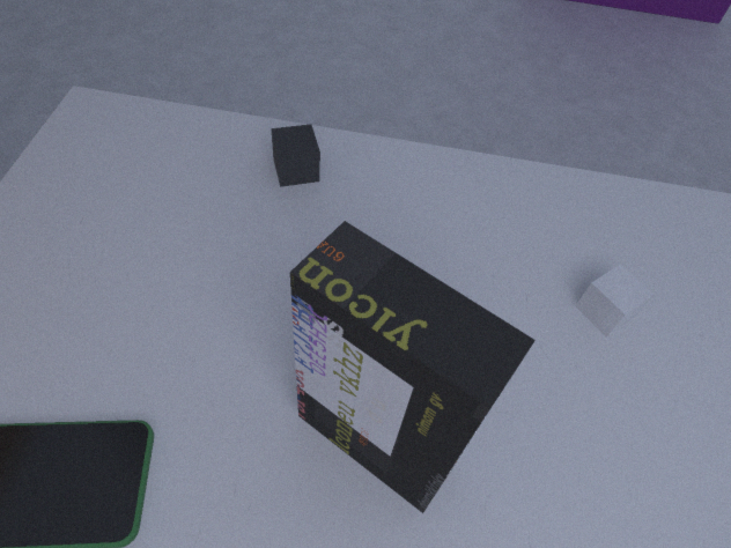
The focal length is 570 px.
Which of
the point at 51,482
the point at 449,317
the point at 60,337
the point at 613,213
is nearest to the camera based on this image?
the point at 449,317

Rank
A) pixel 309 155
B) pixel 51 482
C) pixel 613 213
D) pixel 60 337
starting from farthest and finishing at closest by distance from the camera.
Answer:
1. pixel 613 213
2. pixel 309 155
3. pixel 60 337
4. pixel 51 482

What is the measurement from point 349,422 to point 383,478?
0.171ft

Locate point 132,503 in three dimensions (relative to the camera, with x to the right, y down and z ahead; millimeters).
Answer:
(-131, 130, 321)

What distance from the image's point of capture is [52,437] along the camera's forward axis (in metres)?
0.339

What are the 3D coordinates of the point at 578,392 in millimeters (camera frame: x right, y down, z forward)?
(147, 82, 390)

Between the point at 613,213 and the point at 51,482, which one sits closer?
the point at 51,482

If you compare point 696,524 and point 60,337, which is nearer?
point 696,524

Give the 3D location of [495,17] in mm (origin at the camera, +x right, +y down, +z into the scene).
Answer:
(492, -968, 2147)

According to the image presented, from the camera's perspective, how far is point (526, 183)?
0.507 m

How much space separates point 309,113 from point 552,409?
1.513 meters

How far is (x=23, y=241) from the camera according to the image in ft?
1.413

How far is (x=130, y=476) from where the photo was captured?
329mm

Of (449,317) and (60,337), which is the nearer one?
(449,317)

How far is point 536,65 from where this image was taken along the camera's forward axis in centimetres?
198.5

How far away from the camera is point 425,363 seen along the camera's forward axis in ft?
0.709

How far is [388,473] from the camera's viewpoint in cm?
32.8

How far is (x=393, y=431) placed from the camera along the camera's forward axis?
28.0 centimetres

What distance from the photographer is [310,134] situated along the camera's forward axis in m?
0.472

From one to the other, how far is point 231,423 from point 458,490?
0.147 meters

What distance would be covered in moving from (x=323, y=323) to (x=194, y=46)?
1.911 metres

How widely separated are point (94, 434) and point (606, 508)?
314 millimetres

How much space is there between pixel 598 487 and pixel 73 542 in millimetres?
306
